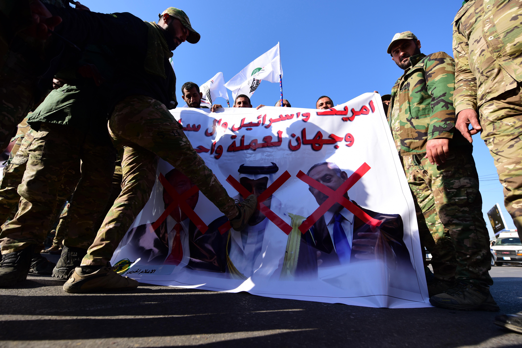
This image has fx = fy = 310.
1. Which is at less depth: the military boot at (97, 280) or the spot at pixel (47, 123)?
The military boot at (97, 280)
2. Quick one: depth of the camouflage trousers at (139, 167)?
1.57 m
3. Depth estimate for the camouflage cap at (184, 22), please.
1.66 m
4. How far does the black boot at (68, 262) lie from the point of view of this shot?
1.68 m
5. I want the one farther from the camera, the spot at pixel (7, 112) or the spot at pixel (348, 244).
The spot at pixel (348, 244)
6. The spot at pixel (244, 265) is how far from the camera?
1.61 m
